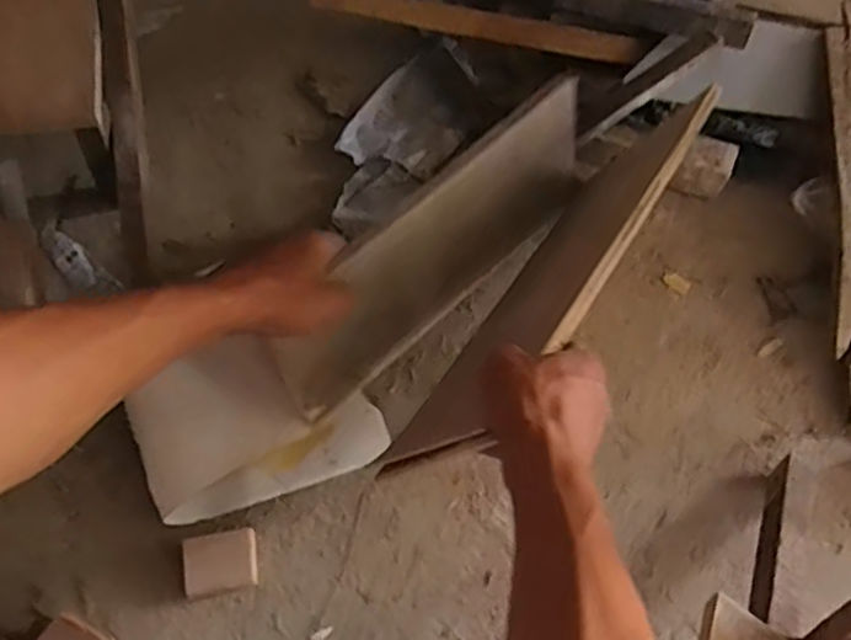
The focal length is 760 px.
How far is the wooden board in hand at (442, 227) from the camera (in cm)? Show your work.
Edge pixels: (283, 380), (575, 119)
Real size ≈ 33.5 cm
Size in the image = √((575 - 283)² + (380 - 119)²) = 392 px
Distance from the camera = focal length × real size / size in the image = 760 × 33.5 / 392 = 64.9 cm
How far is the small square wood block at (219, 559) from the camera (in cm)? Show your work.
Edge pixels: (182, 569), (257, 555)
Real size ≈ 5.8 cm
Size in the image = √((257 - 182)² + (569 - 555)²) = 76 px
Distance from the camera = focal length × real size / size in the image = 760 × 5.8 / 76 = 58.0 cm
